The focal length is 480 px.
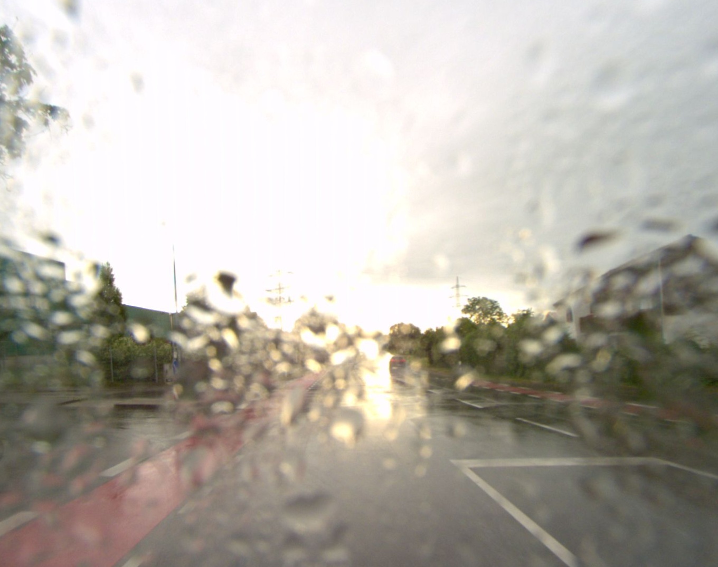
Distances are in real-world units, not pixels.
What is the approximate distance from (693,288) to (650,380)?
11.5 m

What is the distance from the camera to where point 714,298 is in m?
31.2

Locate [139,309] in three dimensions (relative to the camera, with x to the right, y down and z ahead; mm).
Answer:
(-25251, 2965, 52558)

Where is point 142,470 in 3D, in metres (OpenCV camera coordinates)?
(-3.43, 2.91, 6.87)

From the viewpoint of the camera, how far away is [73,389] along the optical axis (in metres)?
22.2

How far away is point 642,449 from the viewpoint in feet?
73.3

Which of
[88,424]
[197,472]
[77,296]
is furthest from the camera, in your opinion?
[77,296]

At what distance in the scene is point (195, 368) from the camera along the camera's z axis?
29.7 metres

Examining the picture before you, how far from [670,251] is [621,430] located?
13.7 metres

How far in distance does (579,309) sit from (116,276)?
113 ft

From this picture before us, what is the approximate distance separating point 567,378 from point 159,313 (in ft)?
157

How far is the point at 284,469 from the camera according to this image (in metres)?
7.03

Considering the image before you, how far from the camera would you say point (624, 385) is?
76.4 feet

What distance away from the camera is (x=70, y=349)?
33.3 m

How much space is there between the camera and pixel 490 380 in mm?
30986

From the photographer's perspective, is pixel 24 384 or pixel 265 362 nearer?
pixel 24 384

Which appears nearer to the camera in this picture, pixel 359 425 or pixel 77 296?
pixel 359 425

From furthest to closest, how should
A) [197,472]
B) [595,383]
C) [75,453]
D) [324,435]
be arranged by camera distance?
1. [595,383]
2. [324,435]
3. [75,453]
4. [197,472]

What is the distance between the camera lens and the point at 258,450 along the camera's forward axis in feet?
27.5

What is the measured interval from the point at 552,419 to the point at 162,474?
25.0 metres

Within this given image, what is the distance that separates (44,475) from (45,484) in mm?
506

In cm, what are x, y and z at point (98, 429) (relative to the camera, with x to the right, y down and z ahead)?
(-644, 353, 1074)
